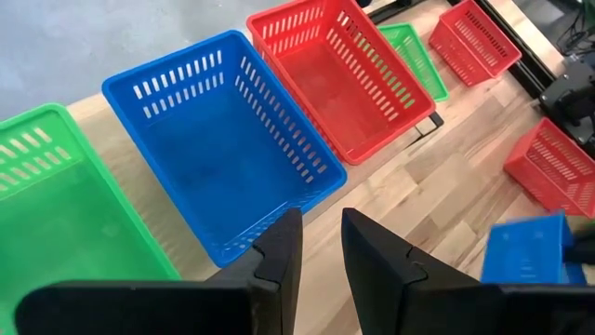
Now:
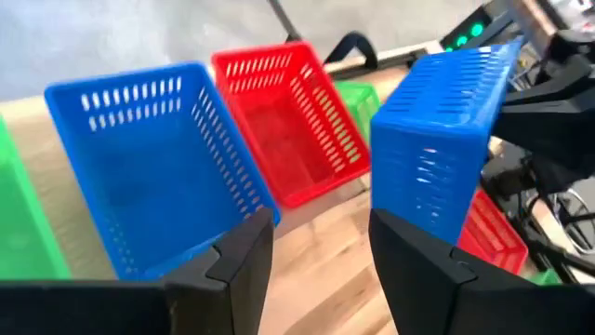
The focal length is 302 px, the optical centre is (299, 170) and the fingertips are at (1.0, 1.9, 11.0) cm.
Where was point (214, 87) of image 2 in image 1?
[255, 53]
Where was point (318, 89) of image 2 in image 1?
[358, 37]
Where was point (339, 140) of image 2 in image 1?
[389, 87]
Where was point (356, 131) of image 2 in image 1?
[408, 75]
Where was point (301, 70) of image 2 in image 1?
[337, 18]
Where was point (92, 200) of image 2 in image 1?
[167, 184]
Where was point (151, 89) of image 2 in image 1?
[194, 68]
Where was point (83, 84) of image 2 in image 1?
[133, 74]
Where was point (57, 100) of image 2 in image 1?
[114, 93]
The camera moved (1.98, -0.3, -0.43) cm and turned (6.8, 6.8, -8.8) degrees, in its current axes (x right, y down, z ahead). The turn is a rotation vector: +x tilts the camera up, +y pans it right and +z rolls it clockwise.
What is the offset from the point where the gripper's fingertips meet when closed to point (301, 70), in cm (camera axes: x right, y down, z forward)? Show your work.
In image 1: (337, 18)
Lens distortion: small
With the camera's turn undone = (337, 18) rotated by (-6.8, -6.8, 8.8) degrees = (319, 66)
Disparity in x = 319 - 301 = 18 px
Pixels from centre = 319 - 299 = 20 px
Depth = (focal length * move right - pixels from centre * move ahead) / disparity = (302 * 1.98 - 20 * (-0.43)) / 18 = (597.96 - (-8.6)) / 18 = 606.56 / 18 = 33.7 cm
Right of the camera = (x - centre x) * depth / focal length = (301 - 299) * 33.7 / 302 = 0.2 cm
Down from the camera = (y - centre y) * depth / focal length = (70 - 170) * 33.7 / 302 = -11.2 cm
From the fingertips = (right, down, depth) - fingertips = (0.2, -11.2, 33.7) - (1.0, 1.9, 11.0) = (-0.8, -13.1, 22.7) cm
Between the fingers? no
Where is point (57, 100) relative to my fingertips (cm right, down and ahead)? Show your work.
In image 1: (114, 93)
Lens distortion: small, but the shift is too small to rely on once the turn is undone
Depth ≈ 20.1 cm
Right of the camera ≈ -16.4 cm
Down from the camera ≈ -4.7 cm
From the fingertips = (right, down, depth) - fingertips = (-16.4, -4.7, 20.1) - (1.0, 1.9, 11.0) = (-17.4, -6.6, 9.1) cm
Between the fingers? no
